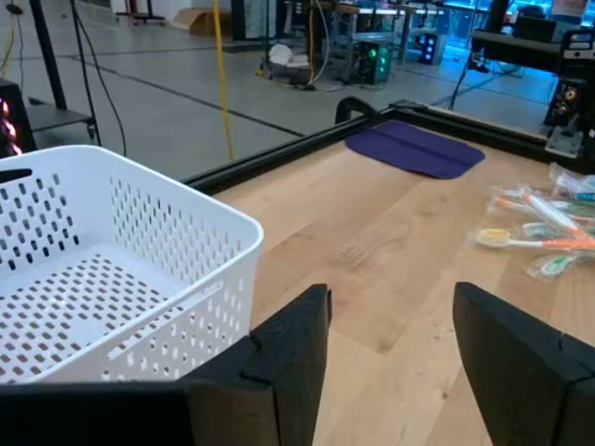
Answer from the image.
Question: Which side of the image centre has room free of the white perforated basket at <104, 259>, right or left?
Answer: Right

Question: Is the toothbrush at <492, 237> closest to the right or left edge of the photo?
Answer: Right

